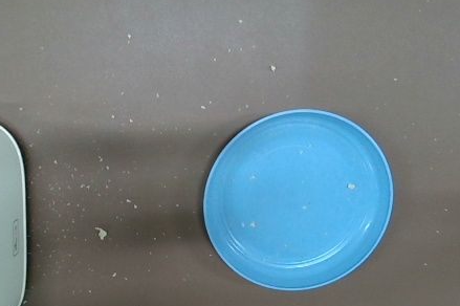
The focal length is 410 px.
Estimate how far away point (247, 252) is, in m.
0.452
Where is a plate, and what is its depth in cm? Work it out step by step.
Position in the image: (298, 192)
Edges: (203, 199), (392, 199)
Apparent size = 392 - 203 = 189 px
Actual size: about 20.0 cm
Distance = focal length * actual size / apparent size = 410 * 20.0 / 189 = 43.4 cm
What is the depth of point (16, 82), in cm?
41.2
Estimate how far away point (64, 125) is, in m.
0.423
